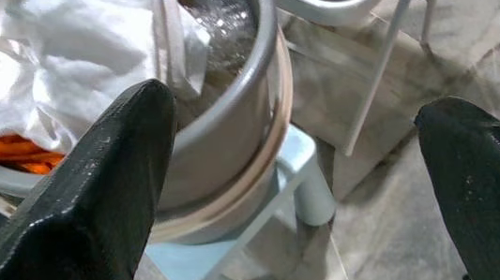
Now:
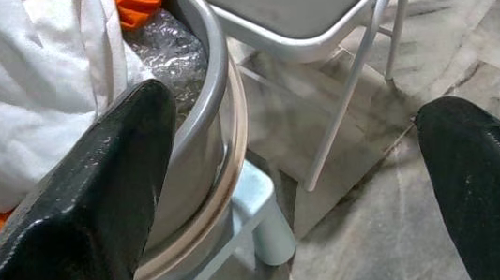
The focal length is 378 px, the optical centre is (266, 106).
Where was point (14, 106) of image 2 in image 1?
[90, 60]
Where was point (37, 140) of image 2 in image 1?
[112, 88]
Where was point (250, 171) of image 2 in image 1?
[293, 133]
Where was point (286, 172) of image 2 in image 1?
[323, 139]
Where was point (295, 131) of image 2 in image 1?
[331, 99]
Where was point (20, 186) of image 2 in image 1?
hidden
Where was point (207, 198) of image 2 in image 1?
[258, 149]
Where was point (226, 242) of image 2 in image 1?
[272, 197]
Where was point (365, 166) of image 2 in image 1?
[402, 130]
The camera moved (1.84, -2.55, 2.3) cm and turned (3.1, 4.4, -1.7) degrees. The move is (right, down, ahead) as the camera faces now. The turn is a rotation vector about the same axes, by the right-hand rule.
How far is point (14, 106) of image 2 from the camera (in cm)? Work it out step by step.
Match in image 1: (90, 60)
Lens distortion: small
With the camera's turn undone = (90, 60) rotated by (-3.1, -4.4, 1.7) degrees = (56, 73)
Parallax in x = 56 - 14 = 42 px
Pixels from centre = 56 - 266 = -210 px
Depth = (focal length × move right - pixels from centre × move ahead) / parallax = (378 × 1.84 - (-210) × 2.3) / 42 = (695.52 - (-483)) / 42 = 1178.52 / 42 = 28.1 cm
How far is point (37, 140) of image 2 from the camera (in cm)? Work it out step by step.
Match in image 1: (112, 88)
Lens distortion: small
With the camera's turn undone = (112, 88) rotated by (-3.1, -4.4, 1.7) degrees = (78, 103)
Parallax in x = 78 - 37 = 41 px
Pixels from centre = 78 - 266 = -188 px
Depth = (focal length × move right - pixels from centre × move ahead) / parallax = (378 × 1.84 - (-188) × 2.3) / 41 = (695.52 - (-432.4)) / 41 = 1127.92 / 41 = 27.5 cm
